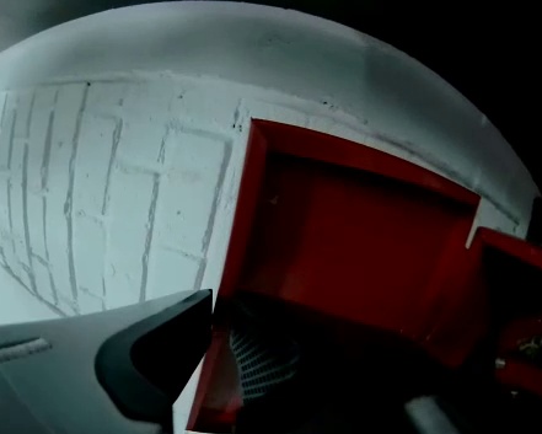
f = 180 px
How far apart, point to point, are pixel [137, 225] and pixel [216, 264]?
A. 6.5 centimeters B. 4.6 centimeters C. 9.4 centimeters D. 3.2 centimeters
C
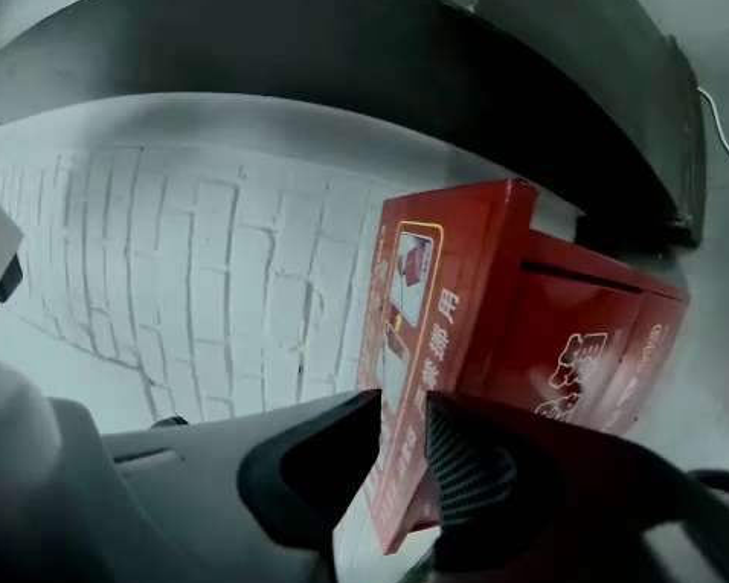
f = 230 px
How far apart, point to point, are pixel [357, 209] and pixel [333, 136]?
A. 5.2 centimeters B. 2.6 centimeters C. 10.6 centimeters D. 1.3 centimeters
C
